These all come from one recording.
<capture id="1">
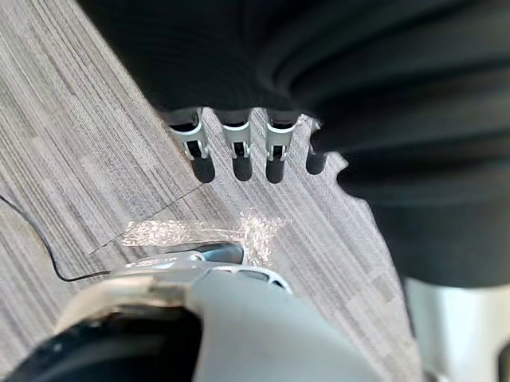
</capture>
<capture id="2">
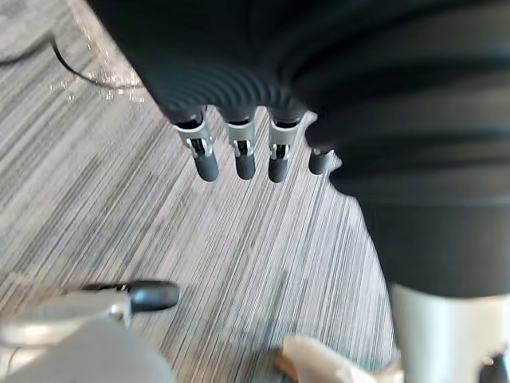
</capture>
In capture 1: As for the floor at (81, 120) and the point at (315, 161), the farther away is the floor at (81, 120).
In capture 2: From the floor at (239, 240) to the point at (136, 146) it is 14.8 inches.
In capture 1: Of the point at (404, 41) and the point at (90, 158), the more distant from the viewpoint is the point at (90, 158).
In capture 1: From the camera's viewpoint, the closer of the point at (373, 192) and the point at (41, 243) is the point at (373, 192).
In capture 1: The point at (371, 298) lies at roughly 22.8 inches from the camera.
